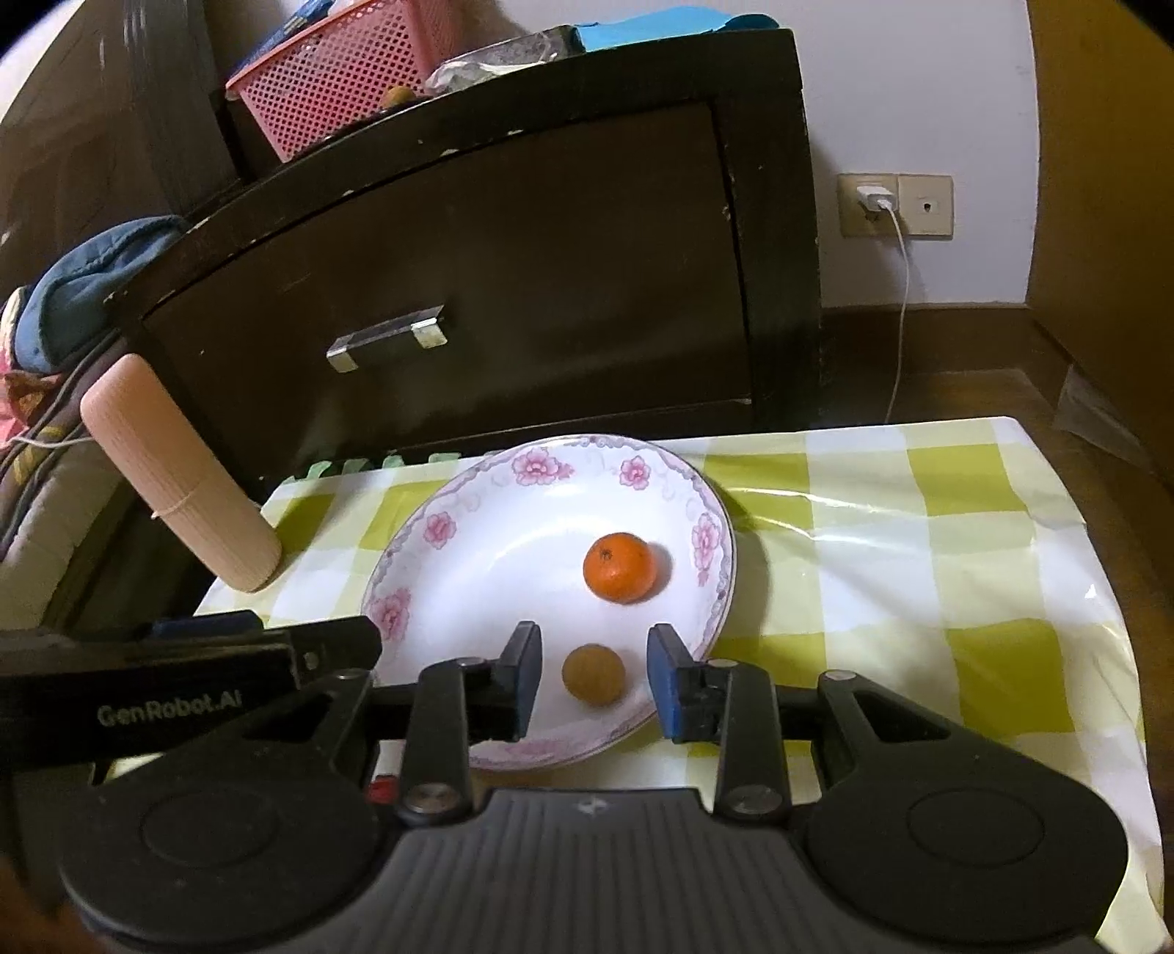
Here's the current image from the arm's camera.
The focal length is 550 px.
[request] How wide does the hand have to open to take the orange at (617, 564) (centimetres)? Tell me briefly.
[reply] Side to side, the width of the orange at (617, 564) is about 3.3 centimetres.
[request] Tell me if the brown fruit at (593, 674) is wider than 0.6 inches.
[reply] yes
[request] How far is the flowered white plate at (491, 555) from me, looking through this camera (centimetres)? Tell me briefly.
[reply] The range from the camera to the flowered white plate at (491, 555) is 29.6 centimetres.
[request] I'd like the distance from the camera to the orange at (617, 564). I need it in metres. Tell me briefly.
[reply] The orange at (617, 564) is at a depth of 0.239 metres.
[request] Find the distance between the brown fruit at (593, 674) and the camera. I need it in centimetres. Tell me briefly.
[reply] The camera is separated from the brown fruit at (593, 674) by 21.3 centimetres.
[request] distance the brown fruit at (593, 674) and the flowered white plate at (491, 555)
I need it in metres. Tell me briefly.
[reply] From the brown fruit at (593, 674) to the flowered white plate at (491, 555) it is 0.108 metres.
